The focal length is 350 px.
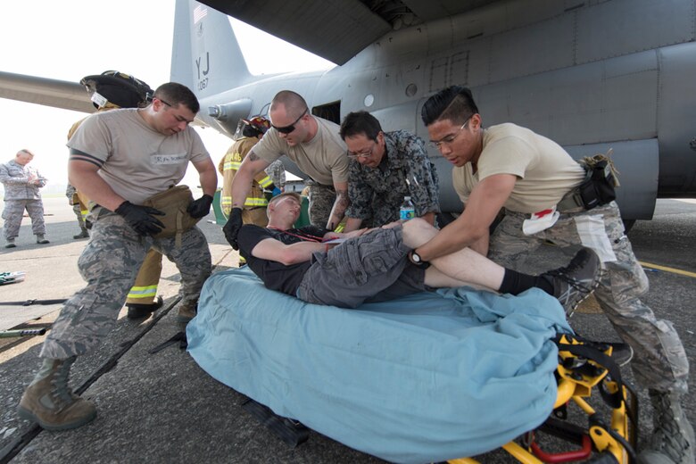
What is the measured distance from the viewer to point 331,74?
21.8 ft

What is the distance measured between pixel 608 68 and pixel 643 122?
702 millimetres

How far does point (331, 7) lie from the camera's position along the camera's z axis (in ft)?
16.3

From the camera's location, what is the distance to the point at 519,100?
4.29 meters

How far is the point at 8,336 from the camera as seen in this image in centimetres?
265

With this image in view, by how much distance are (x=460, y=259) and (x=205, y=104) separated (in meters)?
11.3

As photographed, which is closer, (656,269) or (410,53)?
(656,269)

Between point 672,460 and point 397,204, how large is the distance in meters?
2.23

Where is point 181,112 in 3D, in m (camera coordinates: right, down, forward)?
(-1.16, -0.83, 2.44)

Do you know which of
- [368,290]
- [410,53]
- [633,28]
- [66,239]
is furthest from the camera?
[66,239]

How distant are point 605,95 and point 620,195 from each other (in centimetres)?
111

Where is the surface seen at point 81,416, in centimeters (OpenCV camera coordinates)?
(-134, 93, 176)

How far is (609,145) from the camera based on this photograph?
12.5 feet

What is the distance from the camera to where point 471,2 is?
464cm

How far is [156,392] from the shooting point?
2.02 meters

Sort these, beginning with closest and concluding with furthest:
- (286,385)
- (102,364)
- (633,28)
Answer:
(286,385)
(102,364)
(633,28)

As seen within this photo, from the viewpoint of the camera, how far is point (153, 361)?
2367mm

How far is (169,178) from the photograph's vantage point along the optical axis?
2777 mm

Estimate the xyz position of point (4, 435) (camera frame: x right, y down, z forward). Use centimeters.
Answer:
(-170, 101, 174)

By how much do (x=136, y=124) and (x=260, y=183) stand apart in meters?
1.78

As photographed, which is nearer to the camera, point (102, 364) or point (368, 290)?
point (368, 290)

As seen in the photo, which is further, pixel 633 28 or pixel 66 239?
pixel 66 239

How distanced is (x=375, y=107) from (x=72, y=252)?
6316mm
